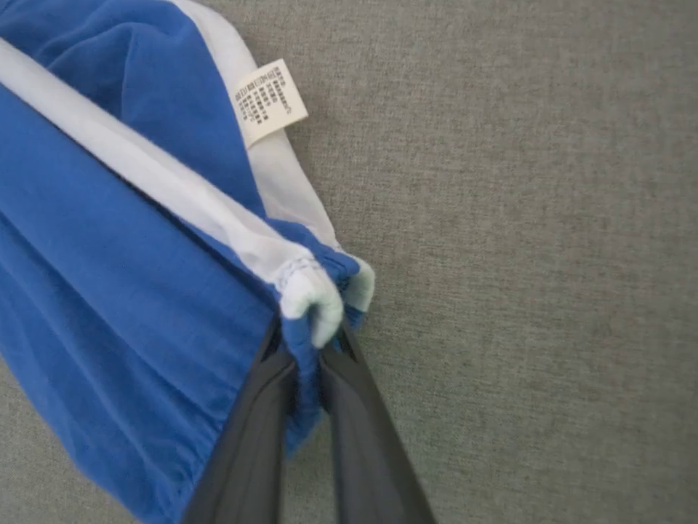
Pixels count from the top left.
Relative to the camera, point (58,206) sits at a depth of 4.1 in.
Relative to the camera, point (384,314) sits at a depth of 5.6 in.
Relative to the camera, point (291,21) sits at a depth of 6.5 in.
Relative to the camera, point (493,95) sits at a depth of 6.0 in.
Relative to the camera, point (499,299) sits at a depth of 5.5 in.
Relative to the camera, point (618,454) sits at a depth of 5.2 in.
